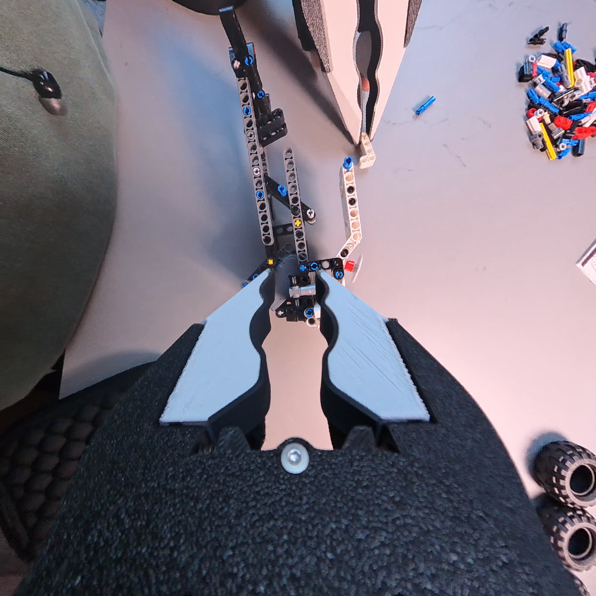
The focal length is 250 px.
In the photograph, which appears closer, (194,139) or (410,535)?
(410,535)

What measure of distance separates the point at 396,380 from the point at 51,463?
0.276 meters

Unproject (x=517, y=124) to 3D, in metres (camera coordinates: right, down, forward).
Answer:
(0.229, -0.181, 0.261)

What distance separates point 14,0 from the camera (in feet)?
0.476

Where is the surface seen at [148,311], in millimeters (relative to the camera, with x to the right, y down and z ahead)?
(-135, 12, 225)

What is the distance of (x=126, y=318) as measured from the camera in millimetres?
224

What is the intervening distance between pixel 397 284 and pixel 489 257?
10.1 centimetres

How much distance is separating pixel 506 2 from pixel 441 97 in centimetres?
12.9

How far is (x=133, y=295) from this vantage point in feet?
0.737

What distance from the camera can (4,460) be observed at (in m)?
0.195

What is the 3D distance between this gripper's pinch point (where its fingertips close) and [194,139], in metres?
0.182

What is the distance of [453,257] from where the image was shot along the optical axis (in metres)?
0.252

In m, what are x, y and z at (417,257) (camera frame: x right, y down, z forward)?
(0.119, -0.041, 0.248)

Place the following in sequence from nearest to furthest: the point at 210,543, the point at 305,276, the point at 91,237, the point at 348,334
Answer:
the point at 210,543, the point at 348,334, the point at 305,276, the point at 91,237

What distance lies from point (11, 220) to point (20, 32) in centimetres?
11.2

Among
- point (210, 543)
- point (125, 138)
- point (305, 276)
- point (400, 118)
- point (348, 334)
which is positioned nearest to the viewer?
point (210, 543)

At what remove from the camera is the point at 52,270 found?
0.598 ft

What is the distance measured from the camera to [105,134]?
0.212 metres

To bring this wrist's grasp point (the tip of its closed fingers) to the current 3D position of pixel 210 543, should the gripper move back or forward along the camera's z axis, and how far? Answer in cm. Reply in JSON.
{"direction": "back", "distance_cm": 11.2}

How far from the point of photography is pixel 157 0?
231 mm

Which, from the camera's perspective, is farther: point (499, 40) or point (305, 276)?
point (499, 40)

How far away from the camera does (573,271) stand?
0.861ft

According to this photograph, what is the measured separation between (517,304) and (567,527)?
20.6cm

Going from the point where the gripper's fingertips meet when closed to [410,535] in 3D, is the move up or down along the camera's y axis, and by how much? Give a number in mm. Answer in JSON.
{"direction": "down", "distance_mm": 54}

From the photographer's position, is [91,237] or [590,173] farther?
[590,173]

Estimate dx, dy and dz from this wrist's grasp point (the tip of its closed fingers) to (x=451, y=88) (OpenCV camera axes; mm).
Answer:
(156, -200, 103)
